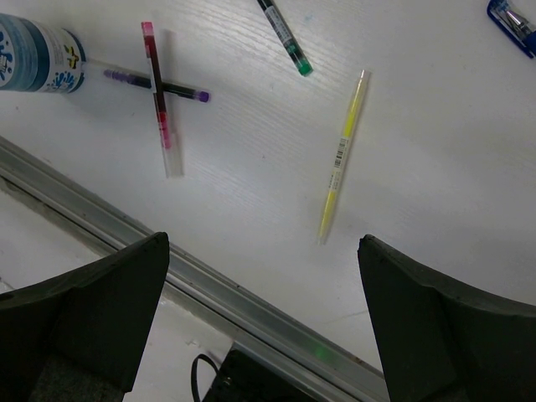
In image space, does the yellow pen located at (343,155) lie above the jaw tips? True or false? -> true
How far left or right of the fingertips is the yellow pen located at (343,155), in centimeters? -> 6.2 right
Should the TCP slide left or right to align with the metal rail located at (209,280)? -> left
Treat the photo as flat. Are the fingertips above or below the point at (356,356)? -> above
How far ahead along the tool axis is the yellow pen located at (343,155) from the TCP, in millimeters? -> 124
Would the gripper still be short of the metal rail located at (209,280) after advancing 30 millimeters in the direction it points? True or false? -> true
